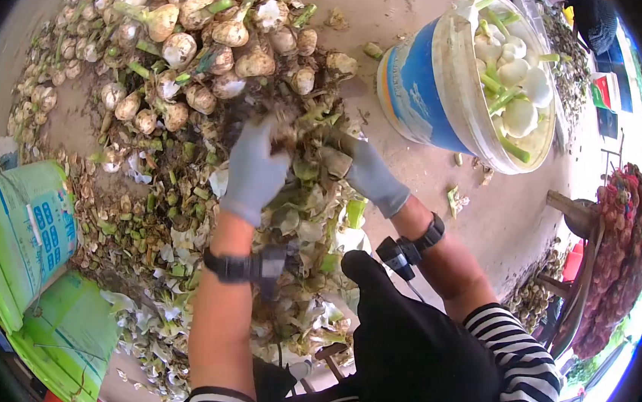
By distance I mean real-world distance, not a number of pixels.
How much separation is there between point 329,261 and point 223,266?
0.21 m

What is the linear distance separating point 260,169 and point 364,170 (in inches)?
5.00

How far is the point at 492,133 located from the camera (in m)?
0.19

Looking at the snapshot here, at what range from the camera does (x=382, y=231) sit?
0.50m

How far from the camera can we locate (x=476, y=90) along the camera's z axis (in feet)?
0.56

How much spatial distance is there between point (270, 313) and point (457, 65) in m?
0.45

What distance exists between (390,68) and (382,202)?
0.767 feet

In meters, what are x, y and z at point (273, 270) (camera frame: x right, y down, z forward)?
(-0.058, 0.087, 0.278)

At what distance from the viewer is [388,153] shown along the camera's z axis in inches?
17.98

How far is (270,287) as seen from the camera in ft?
1.22

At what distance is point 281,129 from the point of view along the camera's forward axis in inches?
11.58

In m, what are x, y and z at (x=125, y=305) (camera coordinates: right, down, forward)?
(-0.495, 0.271, 0.387)

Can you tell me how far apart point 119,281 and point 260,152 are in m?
0.53

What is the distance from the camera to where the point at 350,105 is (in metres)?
0.41

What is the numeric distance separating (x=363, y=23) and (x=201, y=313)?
0.56 metres

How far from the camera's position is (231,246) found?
0.25 m

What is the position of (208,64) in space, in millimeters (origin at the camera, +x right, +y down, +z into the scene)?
(-145, -177, 239)

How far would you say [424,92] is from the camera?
0.27 metres

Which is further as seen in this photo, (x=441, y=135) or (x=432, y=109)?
(x=441, y=135)
